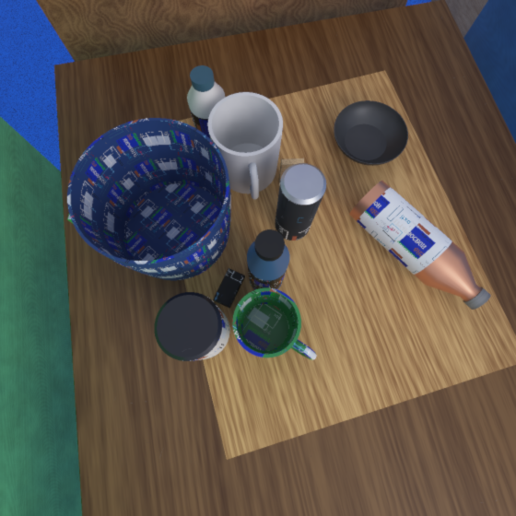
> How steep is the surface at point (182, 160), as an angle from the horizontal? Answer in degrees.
85°
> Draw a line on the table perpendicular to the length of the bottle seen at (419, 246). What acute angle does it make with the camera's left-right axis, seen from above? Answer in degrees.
43°
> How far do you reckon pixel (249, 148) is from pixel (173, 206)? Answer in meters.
0.15 m
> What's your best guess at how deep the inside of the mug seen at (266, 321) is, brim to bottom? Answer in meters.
0.08 m
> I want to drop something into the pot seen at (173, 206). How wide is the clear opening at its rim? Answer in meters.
0.17 m
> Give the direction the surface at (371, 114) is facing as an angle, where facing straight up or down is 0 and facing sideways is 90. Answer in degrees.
43°
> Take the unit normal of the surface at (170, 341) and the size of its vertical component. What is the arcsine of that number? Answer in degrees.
90°
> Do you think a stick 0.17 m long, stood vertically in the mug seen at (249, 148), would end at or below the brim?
No
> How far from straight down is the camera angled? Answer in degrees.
16°
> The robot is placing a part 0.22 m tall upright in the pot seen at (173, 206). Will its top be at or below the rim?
No
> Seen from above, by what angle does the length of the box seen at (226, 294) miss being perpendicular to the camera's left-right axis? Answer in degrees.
24°
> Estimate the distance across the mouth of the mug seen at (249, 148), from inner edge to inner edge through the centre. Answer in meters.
0.09 m
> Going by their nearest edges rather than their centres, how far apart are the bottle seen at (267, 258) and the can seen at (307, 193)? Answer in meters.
0.04 m
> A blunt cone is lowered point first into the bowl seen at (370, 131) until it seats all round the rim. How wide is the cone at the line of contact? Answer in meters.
0.11 m
